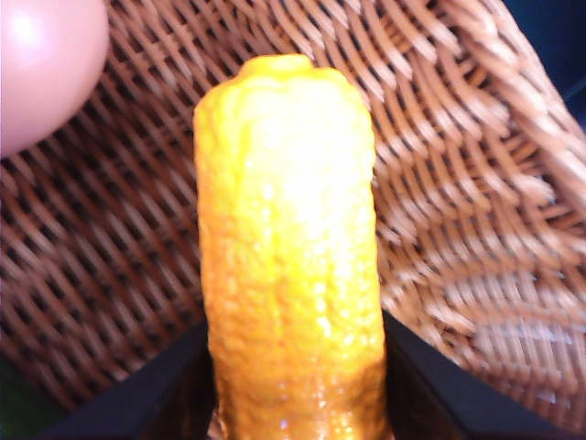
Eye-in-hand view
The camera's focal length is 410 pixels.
Prompt: Is point <80, 37> nearer to the point the photo was taken from than point <126, 328>? Reply YES or NO.
Response: YES

Prompt: Taking 2 in as the threshold, is point <393, 340> beyond it from the camera? Reply YES or NO.
Response: YES

Prompt: Depth estimate for point <270, 298>, please.
Response: 3.4 in

Prompt: Compute the depth of point <435, 259> in camera coordinates.
Response: 5.6 in

Prompt: Point <557, 322> is how far from point <126, 328>?
Response: 5.4 in

Prompt: Camera distance of point <557, 322>?
Response: 4.9 in

Prompt: Can you estimate how far point <435, 259> is from point <80, 37>?
Response: 4.8 in

